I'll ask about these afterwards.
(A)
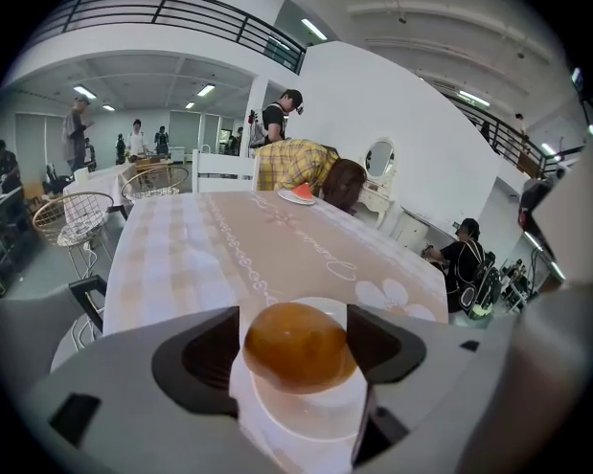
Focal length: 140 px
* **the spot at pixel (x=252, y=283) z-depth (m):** 0.189
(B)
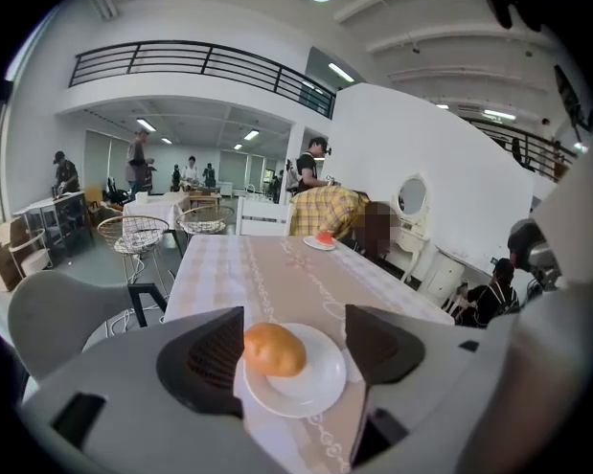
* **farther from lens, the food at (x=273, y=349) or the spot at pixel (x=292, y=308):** spot at pixel (x=292, y=308)
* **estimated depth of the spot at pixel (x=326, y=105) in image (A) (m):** 2.226
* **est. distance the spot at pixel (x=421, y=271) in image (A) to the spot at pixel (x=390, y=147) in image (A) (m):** 2.378
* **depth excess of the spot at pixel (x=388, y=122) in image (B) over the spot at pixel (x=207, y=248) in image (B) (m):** 1.562
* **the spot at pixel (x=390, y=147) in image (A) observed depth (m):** 1.819
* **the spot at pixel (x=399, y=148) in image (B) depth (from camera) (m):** 1.966
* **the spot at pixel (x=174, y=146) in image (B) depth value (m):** 3.850
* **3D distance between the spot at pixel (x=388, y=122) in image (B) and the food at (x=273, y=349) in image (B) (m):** 3.431
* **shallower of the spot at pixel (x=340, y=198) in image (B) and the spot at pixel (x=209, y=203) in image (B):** spot at pixel (x=340, y=198) in image (B)
